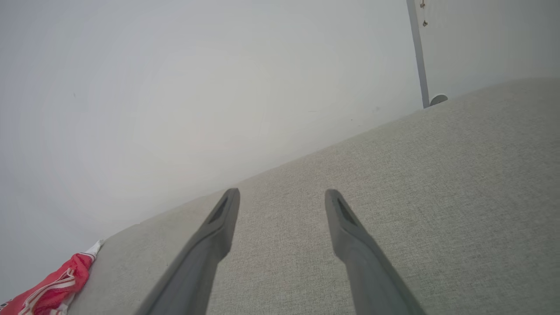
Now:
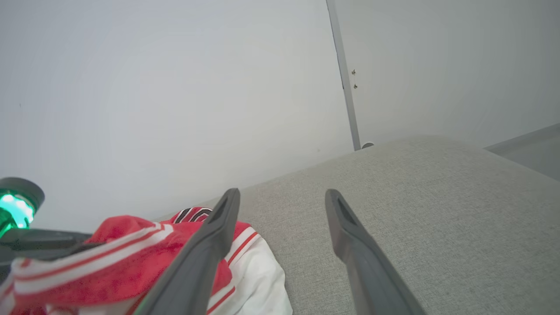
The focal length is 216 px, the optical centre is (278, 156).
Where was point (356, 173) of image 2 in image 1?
[440, 134]
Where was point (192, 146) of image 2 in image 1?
[237, 117]
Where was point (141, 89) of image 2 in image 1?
[180, 59]
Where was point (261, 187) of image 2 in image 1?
[317, 156]
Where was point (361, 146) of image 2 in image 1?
[430, 100]
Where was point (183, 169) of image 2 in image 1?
[231, 141]
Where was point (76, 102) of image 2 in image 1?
[122, 82]
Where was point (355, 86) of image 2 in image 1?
[425, 23]
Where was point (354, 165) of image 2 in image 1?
[434, 123]
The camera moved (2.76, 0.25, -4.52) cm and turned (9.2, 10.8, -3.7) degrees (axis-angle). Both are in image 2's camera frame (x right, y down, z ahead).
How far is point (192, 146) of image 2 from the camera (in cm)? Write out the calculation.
Same point in image 1: (237, 117)
Lens distortion: small
Without the rotation = (237, 117) rotated by (-9.2, -10.8, 3.7) degrees = (195, 147)
Shift in x = 195 - 192 = 3 px, too small to triangulate
Depth by eye ~ 55.0 cm
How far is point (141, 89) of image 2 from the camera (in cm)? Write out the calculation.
Same point in image 1: (180, 59)
Lens distortion: small
Without the rotation = (180, 59) rotated by (-9.2, -10.8, 3.7) degrees = (140, 83)
Shift in y = 83 - 89 = -6 px, too small to triangulate
Depth by eye ~ 48.5 cm
